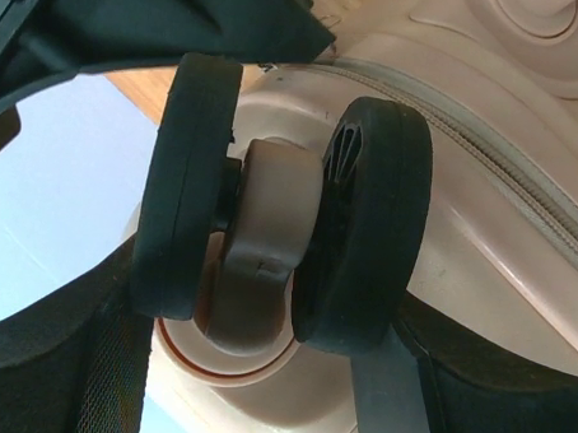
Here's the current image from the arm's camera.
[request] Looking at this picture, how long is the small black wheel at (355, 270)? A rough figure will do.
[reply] approx. 5 cm
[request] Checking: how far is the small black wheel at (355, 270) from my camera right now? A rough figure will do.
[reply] approx. 10 cm
